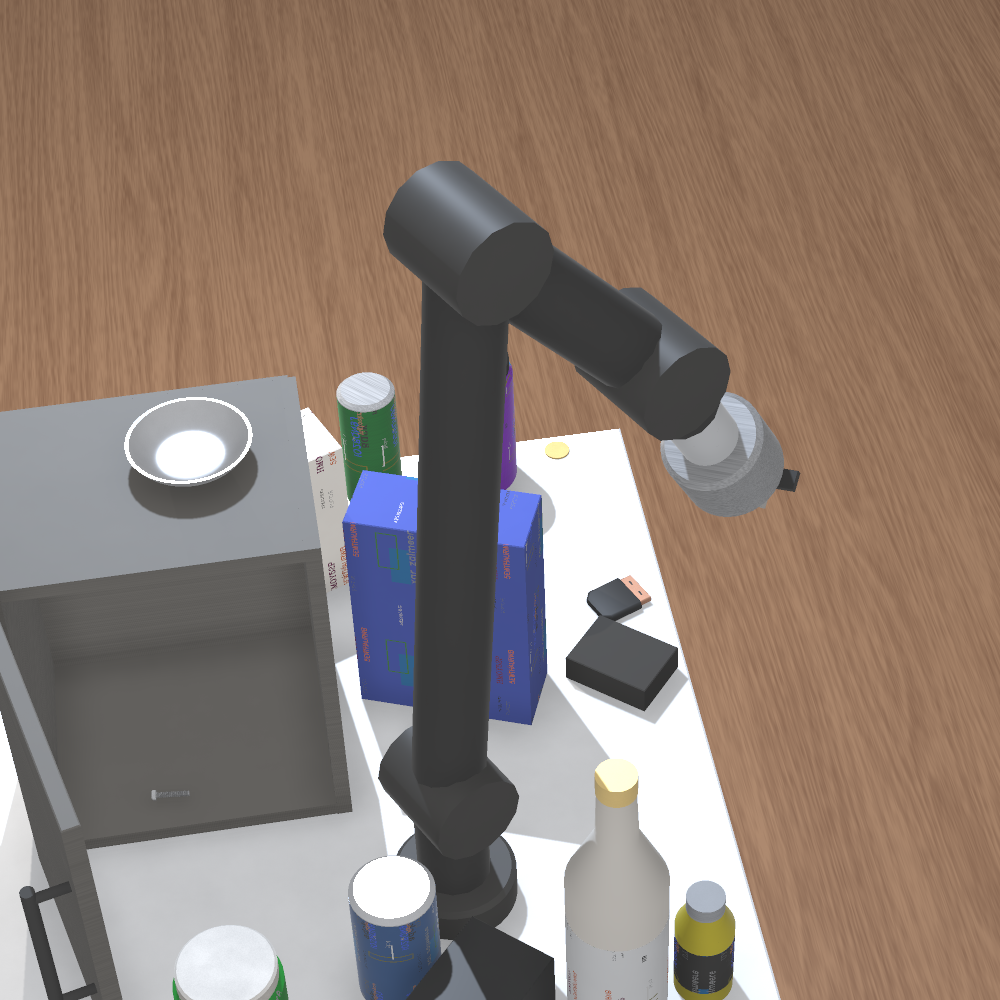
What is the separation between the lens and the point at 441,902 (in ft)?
6.487

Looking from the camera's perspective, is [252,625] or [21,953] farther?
[252,625]

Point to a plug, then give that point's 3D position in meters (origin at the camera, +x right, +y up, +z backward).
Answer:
(617, 598), at (0.105, -0.088, -2.244)

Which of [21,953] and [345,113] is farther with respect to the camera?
[345,113]

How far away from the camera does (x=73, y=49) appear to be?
4170mm

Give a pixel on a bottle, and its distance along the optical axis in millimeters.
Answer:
[704,944], 1888 millimeters

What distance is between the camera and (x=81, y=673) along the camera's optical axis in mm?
2197

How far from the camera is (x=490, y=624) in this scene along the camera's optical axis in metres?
1.804

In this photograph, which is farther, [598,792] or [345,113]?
[345,113]

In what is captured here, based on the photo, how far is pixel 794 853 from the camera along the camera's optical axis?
291.5 centimetres

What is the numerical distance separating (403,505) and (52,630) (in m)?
0.352

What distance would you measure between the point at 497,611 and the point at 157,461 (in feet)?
1.026

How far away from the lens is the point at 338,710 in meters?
2.002

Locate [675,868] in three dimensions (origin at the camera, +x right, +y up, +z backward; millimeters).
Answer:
(142, -299, -2037)

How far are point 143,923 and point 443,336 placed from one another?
25.52 inches

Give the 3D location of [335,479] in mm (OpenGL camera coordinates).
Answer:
(-144, 18, -2190)

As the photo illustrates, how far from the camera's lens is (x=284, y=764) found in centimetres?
211.4

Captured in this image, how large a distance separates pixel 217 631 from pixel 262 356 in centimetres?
142.5

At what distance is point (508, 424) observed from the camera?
2.307 meters
